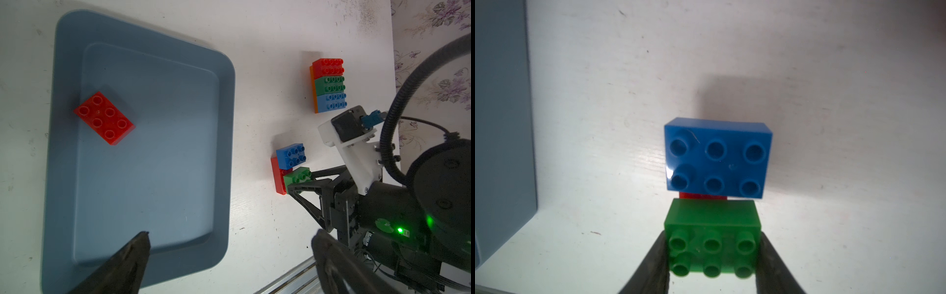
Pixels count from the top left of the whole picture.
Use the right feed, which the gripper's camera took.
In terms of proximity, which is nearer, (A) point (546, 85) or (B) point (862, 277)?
(A) point (546, 85)

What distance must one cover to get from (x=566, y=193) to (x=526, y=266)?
0.11 meters

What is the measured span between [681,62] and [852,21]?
0.09 m

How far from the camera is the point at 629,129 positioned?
113mm

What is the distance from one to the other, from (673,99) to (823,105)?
93 millimetres

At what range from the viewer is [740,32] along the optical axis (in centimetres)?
9.1

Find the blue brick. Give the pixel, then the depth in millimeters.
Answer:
(717,158), 71 millimeters

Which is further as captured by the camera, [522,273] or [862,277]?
[522,273]

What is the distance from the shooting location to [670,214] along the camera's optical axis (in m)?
0.08

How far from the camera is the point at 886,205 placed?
0.389ft

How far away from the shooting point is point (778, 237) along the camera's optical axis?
0.14m

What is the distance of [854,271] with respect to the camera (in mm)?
141

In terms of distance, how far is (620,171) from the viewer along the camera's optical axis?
12.5 centimetres

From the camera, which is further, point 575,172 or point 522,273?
point 522,273

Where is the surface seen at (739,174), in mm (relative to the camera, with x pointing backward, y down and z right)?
(-74, 12, 13)

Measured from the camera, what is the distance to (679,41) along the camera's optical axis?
94 mm

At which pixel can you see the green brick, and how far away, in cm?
[711, 221], 7.6 cm

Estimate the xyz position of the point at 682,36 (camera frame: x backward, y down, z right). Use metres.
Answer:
(-0.093, -0.058, -0.016)

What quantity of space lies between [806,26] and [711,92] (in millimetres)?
60
